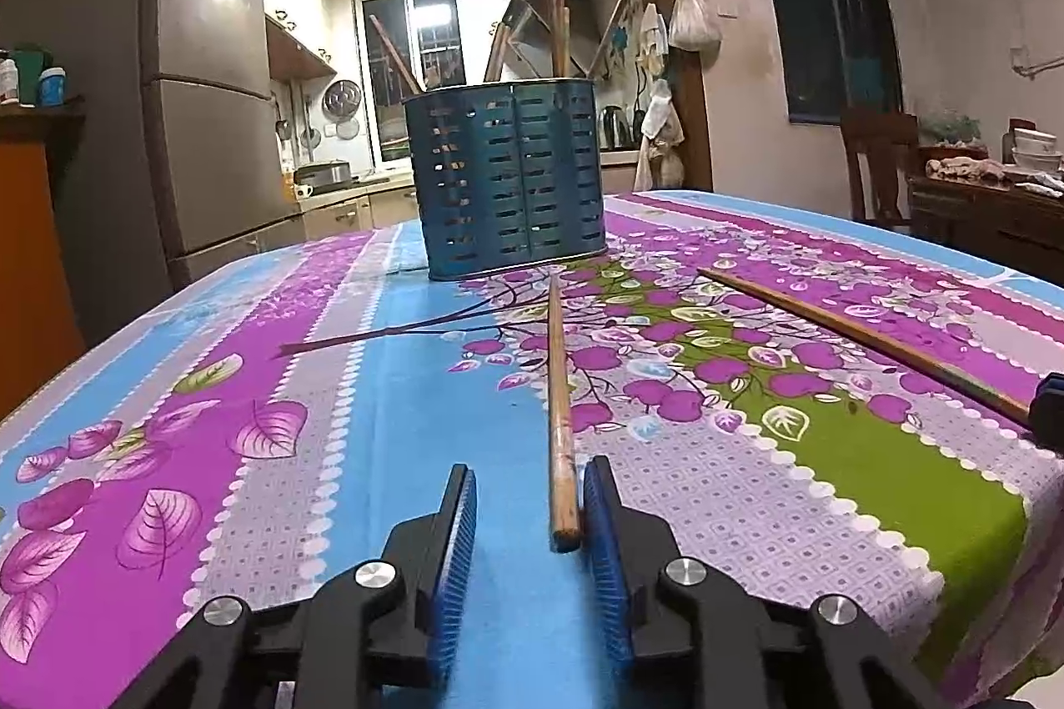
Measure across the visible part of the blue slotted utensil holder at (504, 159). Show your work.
Actual size: about 14.1 cm
Edge pixels: (415, 188), (599, 165)
Size in the image = sqrt((599 - 415)^2 + (188 - 165)^2) = 185 px
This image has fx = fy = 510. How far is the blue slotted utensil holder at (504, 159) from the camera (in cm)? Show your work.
Depth = focal length * actual size / size in the image = 510 * 14.1 / 185 = 38.9 cm
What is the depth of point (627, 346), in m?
0.223
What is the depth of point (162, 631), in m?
0.088
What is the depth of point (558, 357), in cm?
21.1
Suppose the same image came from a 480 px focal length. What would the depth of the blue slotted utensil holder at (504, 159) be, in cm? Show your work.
Depth = focal length * actual size / size in the image = 480 * 14.1 / 185 = 36.6 cm
